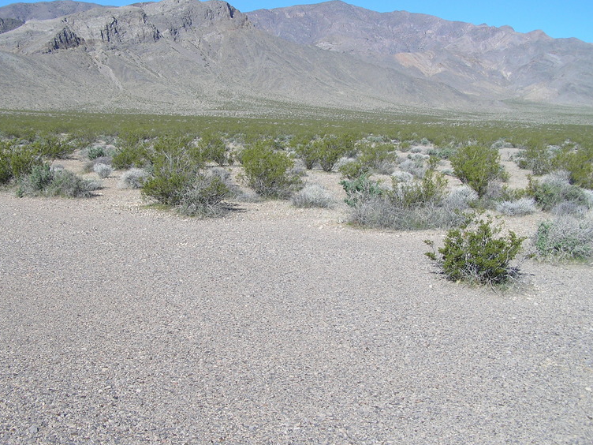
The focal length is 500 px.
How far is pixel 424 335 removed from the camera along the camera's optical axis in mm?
5217

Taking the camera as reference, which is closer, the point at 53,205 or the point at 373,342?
the point at 373,342

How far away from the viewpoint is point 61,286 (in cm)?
629

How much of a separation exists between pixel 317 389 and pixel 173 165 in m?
8.85

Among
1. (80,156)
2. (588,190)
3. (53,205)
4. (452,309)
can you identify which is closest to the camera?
(452,309)

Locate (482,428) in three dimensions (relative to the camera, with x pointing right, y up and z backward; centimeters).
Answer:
(139, -153, -375)

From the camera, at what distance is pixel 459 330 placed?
537 centimetres

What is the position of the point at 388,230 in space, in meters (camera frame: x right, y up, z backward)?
(1.78, -0.16, -9.70)

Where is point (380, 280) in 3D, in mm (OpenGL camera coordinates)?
(1150, -794, -6868)

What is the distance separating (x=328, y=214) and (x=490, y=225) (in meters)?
3.43

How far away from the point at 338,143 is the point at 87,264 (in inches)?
562

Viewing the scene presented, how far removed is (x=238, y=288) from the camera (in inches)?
253

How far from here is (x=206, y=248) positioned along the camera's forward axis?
27.0 ft

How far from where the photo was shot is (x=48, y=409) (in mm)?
3758

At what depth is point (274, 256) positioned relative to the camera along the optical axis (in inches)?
311

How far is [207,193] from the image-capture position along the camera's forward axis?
10.7 m

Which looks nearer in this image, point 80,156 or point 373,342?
point 373,342

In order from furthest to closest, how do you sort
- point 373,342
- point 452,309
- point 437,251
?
point 437,251, point 452,309, point 373,342

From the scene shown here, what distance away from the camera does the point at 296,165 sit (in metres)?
20.2

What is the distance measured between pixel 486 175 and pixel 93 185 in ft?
35.5

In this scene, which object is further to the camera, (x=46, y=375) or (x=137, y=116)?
(x=137, y=116)

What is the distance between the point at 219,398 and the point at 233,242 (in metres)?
4.77

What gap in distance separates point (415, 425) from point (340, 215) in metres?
7.39
